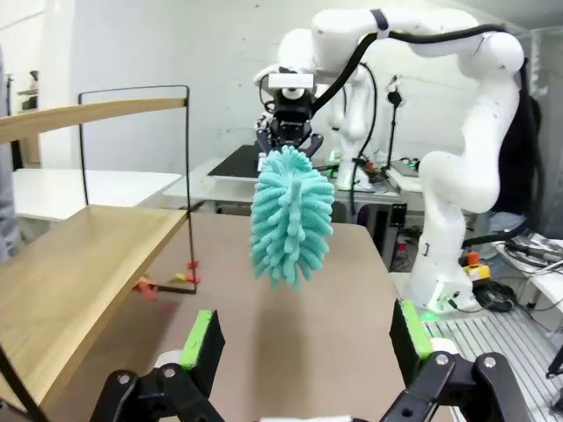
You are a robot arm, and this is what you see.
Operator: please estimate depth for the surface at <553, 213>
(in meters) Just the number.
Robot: 2.18
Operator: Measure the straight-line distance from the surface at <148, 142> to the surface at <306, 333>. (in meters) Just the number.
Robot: 2.58
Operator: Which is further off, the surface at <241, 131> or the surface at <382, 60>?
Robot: surface at <241, 131>
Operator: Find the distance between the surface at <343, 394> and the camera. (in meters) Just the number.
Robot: 0.37
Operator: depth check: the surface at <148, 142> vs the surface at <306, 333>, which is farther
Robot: surface at <148, 142>
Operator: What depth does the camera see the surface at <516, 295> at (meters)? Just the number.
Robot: 0.78
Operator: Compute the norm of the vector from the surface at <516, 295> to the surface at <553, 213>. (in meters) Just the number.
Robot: 2.25
